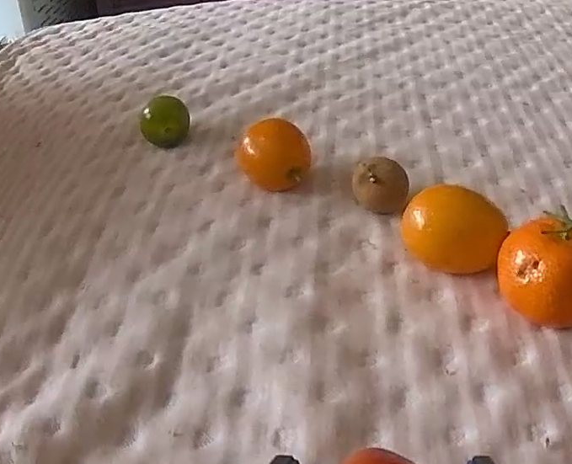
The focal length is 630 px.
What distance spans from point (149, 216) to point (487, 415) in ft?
0.562

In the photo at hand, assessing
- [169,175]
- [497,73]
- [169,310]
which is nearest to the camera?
[169,310]

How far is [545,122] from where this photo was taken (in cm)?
31.9

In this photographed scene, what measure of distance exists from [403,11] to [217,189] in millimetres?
268

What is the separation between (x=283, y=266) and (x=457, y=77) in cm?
19.8

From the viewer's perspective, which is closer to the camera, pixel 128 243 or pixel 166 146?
pixel 128 243

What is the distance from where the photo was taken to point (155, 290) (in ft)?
0.773

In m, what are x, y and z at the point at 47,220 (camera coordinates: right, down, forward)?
(-0.113, -0.008, 0.283)

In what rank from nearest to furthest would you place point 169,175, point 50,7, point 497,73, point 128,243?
point 128,243, point 169,175, point 497,73, point 50,7

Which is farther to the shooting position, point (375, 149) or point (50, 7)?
point (50, 7)

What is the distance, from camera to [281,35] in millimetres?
450

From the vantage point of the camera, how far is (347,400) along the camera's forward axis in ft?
0.609

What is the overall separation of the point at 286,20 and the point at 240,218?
26.2cm

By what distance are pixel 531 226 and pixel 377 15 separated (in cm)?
31.8

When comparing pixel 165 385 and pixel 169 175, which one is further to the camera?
pixel 169 175

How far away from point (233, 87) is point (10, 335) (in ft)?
0.707

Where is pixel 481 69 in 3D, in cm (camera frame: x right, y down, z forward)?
(12.0, -10.6, 37.7)

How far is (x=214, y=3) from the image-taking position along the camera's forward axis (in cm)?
53.7

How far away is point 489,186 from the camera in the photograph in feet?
0.891

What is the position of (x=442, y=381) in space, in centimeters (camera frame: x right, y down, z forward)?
(4.8, 4.6, 18.8)

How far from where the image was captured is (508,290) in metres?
0.199

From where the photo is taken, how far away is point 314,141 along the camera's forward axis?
1.035 ft

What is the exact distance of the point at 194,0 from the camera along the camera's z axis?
69.66 inches
